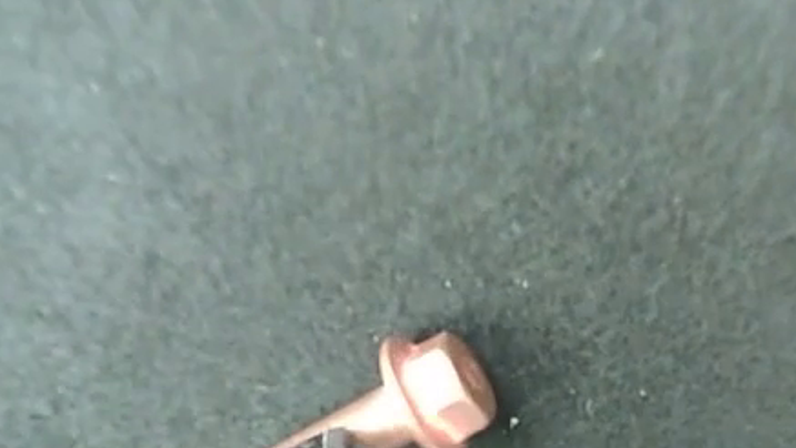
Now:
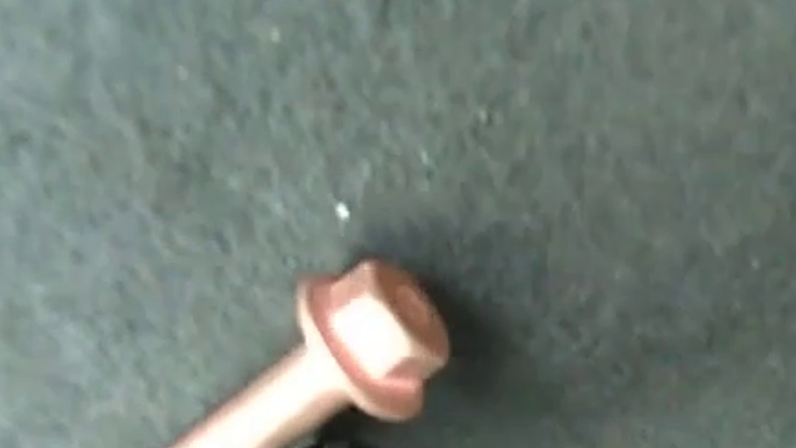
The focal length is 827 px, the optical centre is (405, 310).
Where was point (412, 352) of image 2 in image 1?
moved
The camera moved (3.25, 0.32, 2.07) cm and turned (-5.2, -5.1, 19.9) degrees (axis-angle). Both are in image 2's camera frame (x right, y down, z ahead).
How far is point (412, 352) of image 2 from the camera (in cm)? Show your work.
Same point in image 1: it moved, so can't triangulate
Estimated depth ≈ 11.1 cm
